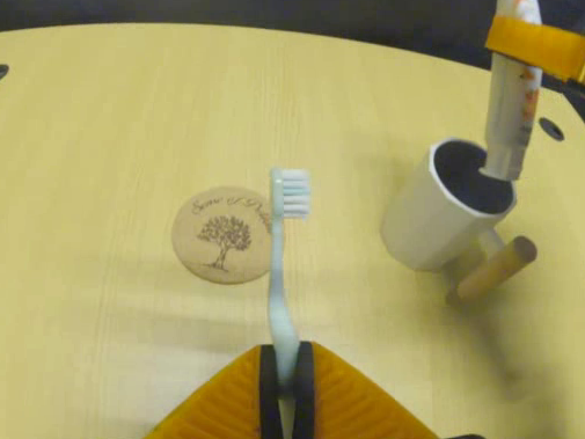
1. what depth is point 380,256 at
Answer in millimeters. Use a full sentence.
Relative to the camera, point 380,256 sits at a depth of 320 millimeters.
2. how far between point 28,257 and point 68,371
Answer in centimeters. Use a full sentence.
Going straight from point 28,257 to point 68,371 covers 11.7 centimeters.
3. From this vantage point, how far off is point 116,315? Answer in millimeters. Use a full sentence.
From the lens, point 116,315 is about 248 millimeters away.
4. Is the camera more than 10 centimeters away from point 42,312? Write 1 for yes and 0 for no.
1
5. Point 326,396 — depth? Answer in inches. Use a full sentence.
Point 326,396 has a depth from the camera of 4.0 inches.
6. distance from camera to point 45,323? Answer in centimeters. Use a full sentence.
From the lens, point 45,323 is about 23.1 centimeters away.
